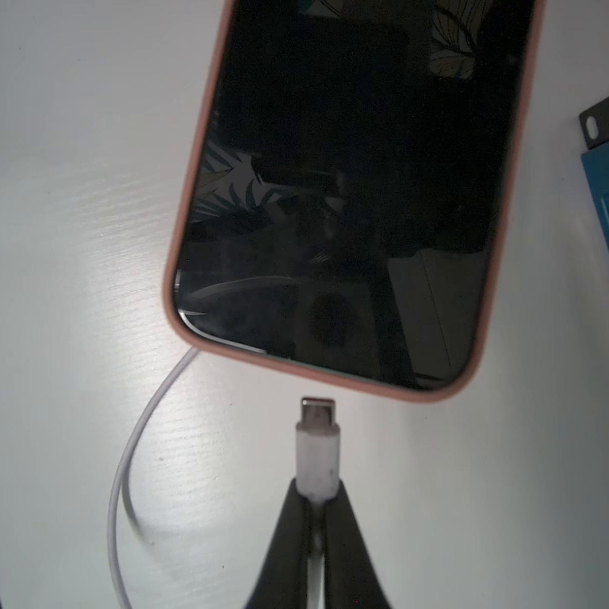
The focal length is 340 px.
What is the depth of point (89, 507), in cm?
19.3
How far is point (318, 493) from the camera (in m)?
0.081
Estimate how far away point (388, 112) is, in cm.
8.0
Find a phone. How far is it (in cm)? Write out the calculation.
Location: (341, 227)
Edges: (194, 148), (507, 206)
Span in pixels = sqrt((507 - 194)^2 + (206 - 148)^2) = 318 px
Physical span ≈ 7.3 cm
Distance from the camera = focal length * physical span / span in pixels = 340 * 7.3 / 318 = 7.8 cm
